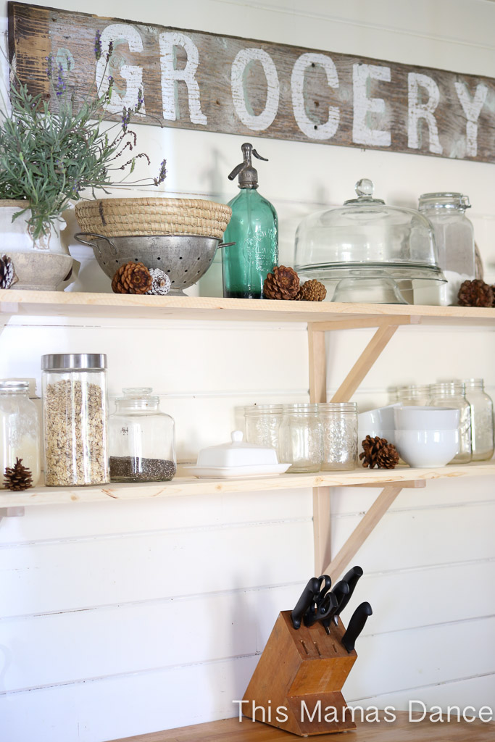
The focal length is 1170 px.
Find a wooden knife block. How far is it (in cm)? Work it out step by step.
Position in the image: (301, 679)
Endpoints: (291, 731), (317, 621)
Span in pixels = √((317 − 291)² + (731 − 621)²) = 113 px
Actual span ≈ 21.7 cm
Distance = focal length × actual span ÷ span in pixels = 1170 × 21.7 ÷ 113 = 224.7 cm
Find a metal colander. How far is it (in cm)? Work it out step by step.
Position in the image: (156, 254)
Endpoints: (75, 237), (233, 244)
Span in pixels = √((233 − 75)² + (244 − 237)²) = 158 px
Actual span ≈ 28.5 cm
Distance = focal length × actual span ÷ span in pixels = 1170 × 28.5 ÷ 158 = 211.0 cm
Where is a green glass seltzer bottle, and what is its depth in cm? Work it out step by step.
Position in the image: (248, 235)
Endpoints: (247, 298), (251, 145)
Span in pixels = √((251 − 247)² + (298 − 145)²) = 153 px
Actual span ≈ 30.0 cm
Distance = focal length × actual span ÷ span in pixels = 1170 × 30.0 ÷ 153 = 229.4 cm
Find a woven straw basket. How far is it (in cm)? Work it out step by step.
Position in the image: (153, 216)
Endpoints: (75, 216), (228, 217)
Span in pixels = √((228 − 75)² + (217 − 216)²) = 153 px
Actual span ≈ 27.4 cm
Distance = focal length × actual span ÷ span in pixels = 1170 × 27.4 ÷ 153 = 209.5 cm
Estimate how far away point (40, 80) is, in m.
2.249
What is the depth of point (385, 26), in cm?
262.2
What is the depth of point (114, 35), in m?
2.323
